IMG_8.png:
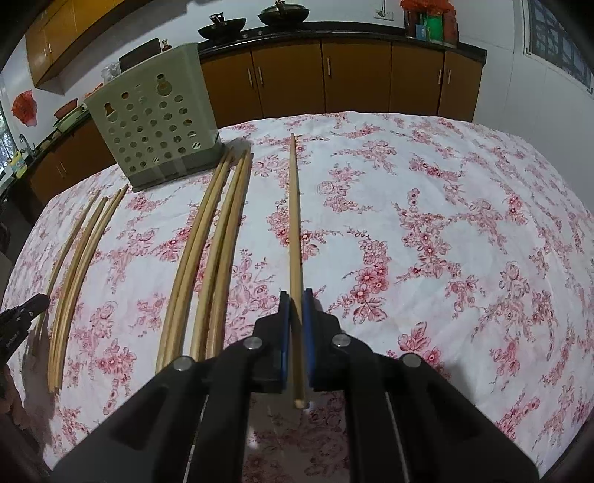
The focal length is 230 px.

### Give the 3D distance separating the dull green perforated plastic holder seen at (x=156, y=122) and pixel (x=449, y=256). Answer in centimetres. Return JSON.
{"estimate_cm": 29.0}

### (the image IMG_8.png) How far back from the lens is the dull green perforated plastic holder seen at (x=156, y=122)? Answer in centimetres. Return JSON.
{"estimate_cm": 18.0}

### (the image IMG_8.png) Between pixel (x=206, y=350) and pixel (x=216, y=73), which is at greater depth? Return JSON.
{"estimate": "pixel (x=216, y=73)"}

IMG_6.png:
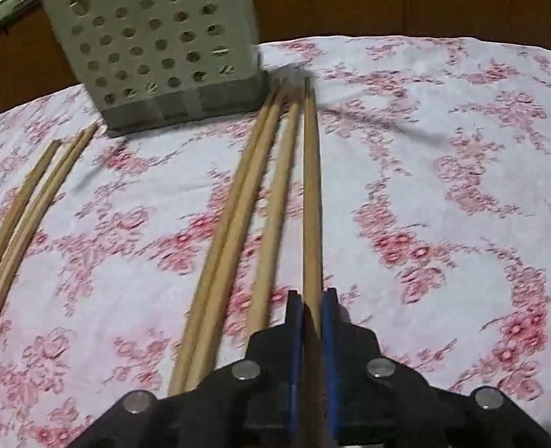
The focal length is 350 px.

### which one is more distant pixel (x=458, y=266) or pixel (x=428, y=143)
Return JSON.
{"estimate": "pixel (x=428, y=143)"}

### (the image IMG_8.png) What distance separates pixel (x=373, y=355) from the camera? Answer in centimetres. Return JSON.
{"estimate_cm": 6.8}

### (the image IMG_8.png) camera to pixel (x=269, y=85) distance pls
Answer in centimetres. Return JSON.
{"estimate_cm": 107.5}

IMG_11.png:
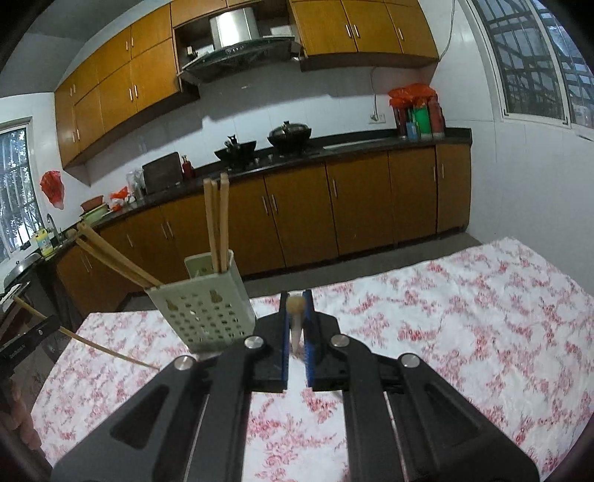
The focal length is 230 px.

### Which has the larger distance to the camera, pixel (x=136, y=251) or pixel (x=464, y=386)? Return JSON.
{"estimate": "pixel (x=136, y=251)"}

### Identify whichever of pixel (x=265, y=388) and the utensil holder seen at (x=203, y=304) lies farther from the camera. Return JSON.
{"estimate": "utensil holder seen at (x=203, y=304)"}

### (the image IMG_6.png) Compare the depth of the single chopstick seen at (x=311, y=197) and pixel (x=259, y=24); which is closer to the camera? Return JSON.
{"estimate": "single chopstick seen at (x=311, y=197)"}

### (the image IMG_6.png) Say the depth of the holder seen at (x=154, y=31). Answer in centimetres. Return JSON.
{"estimate_cm": 18.4}

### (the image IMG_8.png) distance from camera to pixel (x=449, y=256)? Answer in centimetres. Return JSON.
{"estimate_cm": 13.7}

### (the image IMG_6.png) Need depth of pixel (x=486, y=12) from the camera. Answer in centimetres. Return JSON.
{"estimate_cm": 100.1}

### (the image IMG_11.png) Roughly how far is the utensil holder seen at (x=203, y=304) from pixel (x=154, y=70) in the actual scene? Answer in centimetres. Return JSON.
{"estimate_cm": 186.3}

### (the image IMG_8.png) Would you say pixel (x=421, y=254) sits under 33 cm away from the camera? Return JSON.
{"estimate": true}

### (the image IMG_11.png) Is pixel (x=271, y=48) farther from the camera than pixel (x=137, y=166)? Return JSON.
{"estimate": false}

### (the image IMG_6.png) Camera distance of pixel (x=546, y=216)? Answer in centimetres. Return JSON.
{"estimate_cm": 13.6}

